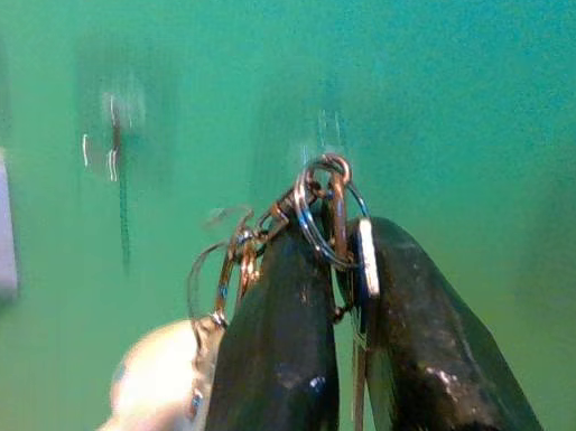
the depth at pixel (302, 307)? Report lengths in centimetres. 7 centimetres.
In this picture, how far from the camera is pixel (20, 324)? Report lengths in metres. 0.28 metres.
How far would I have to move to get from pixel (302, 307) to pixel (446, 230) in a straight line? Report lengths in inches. 3 inches.
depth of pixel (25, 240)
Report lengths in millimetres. 254 millimetres.
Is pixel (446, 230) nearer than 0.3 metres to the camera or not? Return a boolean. True
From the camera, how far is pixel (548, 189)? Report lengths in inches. 5 inches.
